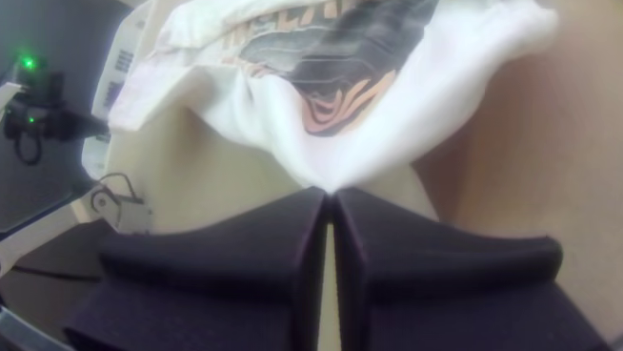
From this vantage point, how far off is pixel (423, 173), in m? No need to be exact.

0.27

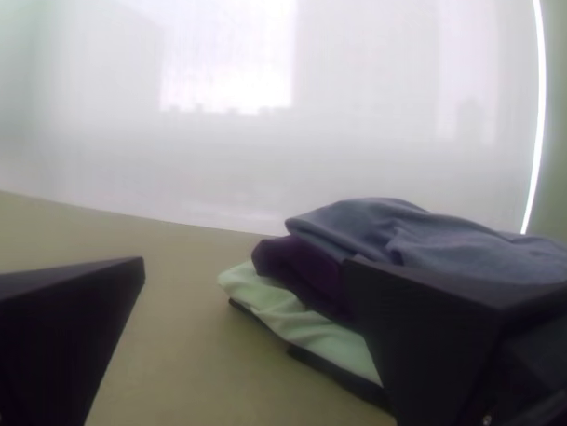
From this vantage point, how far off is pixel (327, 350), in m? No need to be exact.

0.25

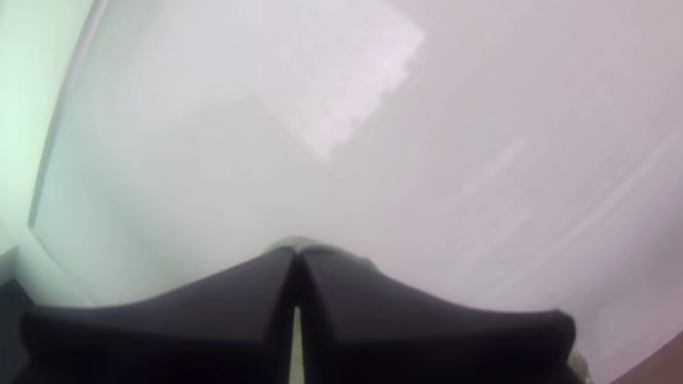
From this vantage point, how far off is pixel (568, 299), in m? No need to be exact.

0.61

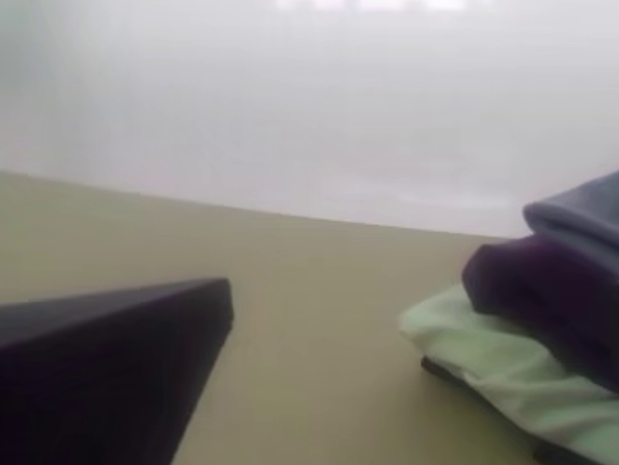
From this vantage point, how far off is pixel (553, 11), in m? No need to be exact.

0.57

